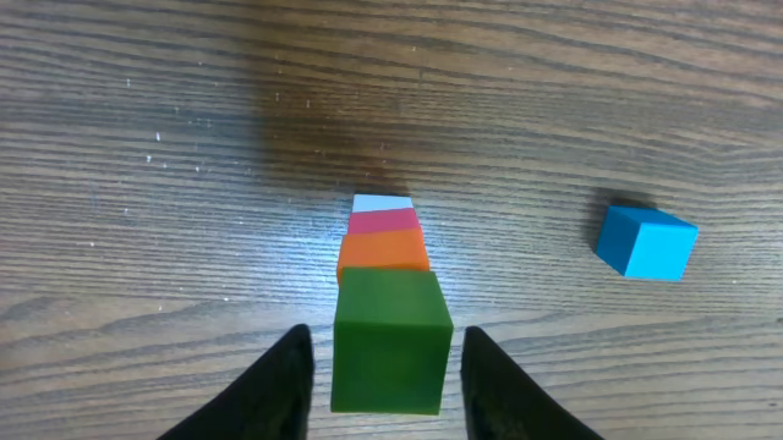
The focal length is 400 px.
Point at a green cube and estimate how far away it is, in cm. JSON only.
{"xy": [390, 342], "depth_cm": 8.3}
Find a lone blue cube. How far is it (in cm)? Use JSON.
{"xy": [646, 240], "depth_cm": 16.8}
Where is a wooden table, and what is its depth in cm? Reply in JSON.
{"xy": [146, 110], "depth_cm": 16.5}
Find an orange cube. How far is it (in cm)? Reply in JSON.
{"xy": [382, 249], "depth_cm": 11.8}
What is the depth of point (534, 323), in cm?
20.9
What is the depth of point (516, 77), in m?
0.168
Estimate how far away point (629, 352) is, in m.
0.219
